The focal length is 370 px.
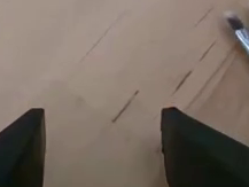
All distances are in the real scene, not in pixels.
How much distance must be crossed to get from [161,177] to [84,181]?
0.023 meters

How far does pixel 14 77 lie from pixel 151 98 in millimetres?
48

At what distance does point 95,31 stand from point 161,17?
25mm

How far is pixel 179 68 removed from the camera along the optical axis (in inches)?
5.26

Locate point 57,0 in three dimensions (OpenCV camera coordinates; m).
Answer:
(-0.026, -0.036, 0.139)

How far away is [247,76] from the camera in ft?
0.444

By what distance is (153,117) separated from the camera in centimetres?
12.6

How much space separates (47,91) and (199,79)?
5.2 cm

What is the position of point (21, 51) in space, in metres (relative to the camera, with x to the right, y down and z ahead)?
(-0.037, -0.015, 0.129)

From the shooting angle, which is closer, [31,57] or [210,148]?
[210,148]

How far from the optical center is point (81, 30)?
0.444ft

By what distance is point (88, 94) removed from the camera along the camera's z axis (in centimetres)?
12.6

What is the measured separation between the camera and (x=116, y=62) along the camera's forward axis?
13.2 centimetres

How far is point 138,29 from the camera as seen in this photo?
13.8 centimetres

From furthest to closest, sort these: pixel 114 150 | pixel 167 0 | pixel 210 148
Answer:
pixel 167 0, pixel 114 150, pixel 210 148

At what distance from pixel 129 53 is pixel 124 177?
1.70 inches

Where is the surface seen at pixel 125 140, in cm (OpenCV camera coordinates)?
(0.0, 1.5, 12.2)

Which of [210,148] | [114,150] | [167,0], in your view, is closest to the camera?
[210,148]

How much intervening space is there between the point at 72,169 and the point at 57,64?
0.120 feet

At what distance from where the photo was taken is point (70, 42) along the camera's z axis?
13.3cm

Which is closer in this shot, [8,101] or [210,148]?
[210,148]

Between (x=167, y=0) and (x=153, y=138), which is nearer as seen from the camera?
(x=153, y=138)

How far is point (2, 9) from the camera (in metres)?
0.135
